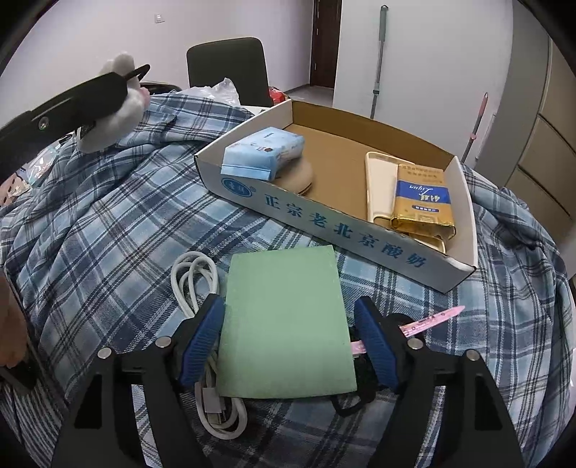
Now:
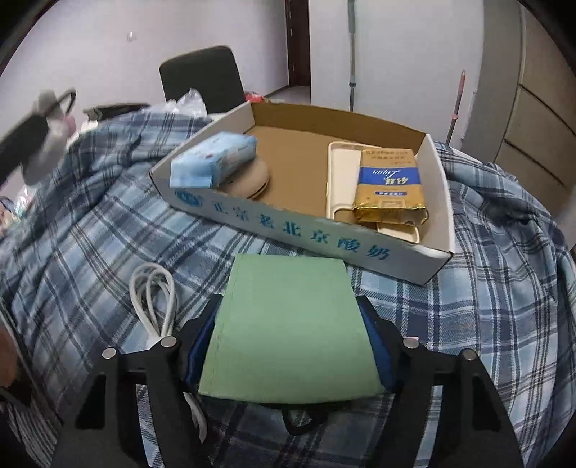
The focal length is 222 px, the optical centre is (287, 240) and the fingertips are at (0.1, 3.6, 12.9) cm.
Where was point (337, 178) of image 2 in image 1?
[374, 187]
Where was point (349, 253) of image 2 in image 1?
[390, 258]
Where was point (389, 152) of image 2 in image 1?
[423, 169]
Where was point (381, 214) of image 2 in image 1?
[415, 226]
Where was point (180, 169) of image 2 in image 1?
[235, 158]
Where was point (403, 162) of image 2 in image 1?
[435, 181]
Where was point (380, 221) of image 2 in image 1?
[413, 232]
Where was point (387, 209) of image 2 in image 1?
[422, 223]
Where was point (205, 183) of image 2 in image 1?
[262, 175]
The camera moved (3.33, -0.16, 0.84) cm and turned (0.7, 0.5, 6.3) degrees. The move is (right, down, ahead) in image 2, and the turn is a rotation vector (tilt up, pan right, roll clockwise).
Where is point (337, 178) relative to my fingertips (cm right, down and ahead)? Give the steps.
Same point in image 1: (374, 187)
Lens distortion: too large to triangulate
Depth ≈ 20.1 cm
Right of the camera ≈ 4.8 cm
Down from the camera ≈ -5.9 cm
Offset = (right, down, depth) - fingertips = (4.8, -5.9, 20.1) - (0.1, 3.6, 12.9) = (4.7, -9.5, 7.2) cm
Would the fingertips close on that exact spot? no
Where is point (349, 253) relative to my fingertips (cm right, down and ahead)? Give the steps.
Same point in image 1: (390, 258)
Lens distortion: too large to triangulate
Depth ≈ 13.7 cm
Right of the camera ≈ 4.0 cm
Down from the camera ≈ 0.8 cm
Offset = (right, down, depth) - fingertips = (4.0, 0.8, 13.7) - (0.1, 3.6, 12.9) = (3.9, -2.8, 0.8) cm
Would the fingertips close on that exact spot? no
